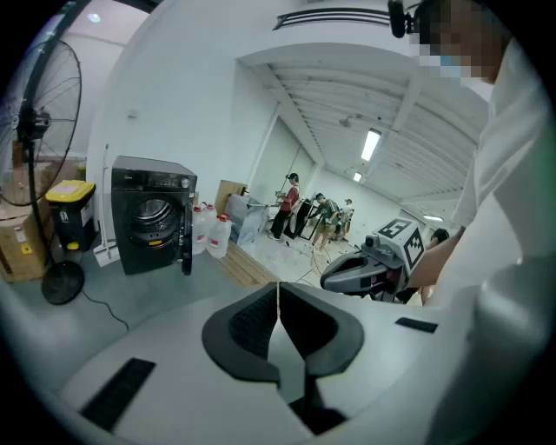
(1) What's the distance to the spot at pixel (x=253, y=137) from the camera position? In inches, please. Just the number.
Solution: 78.3
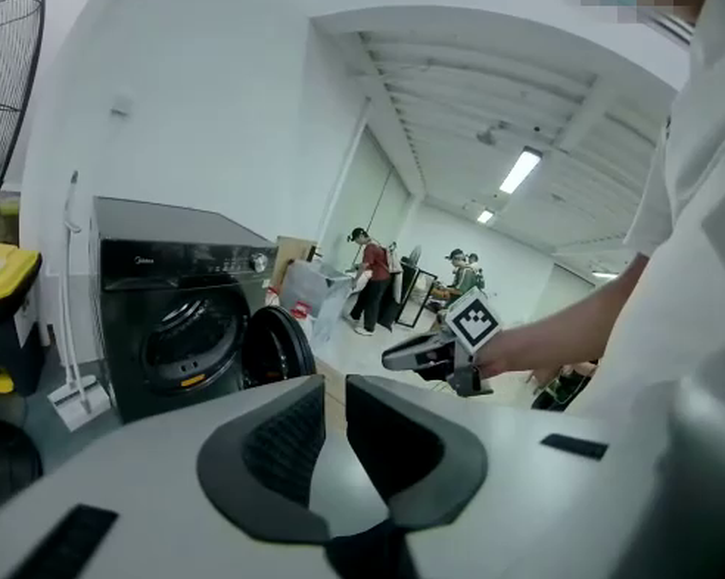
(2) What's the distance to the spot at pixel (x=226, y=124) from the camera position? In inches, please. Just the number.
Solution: 37.3
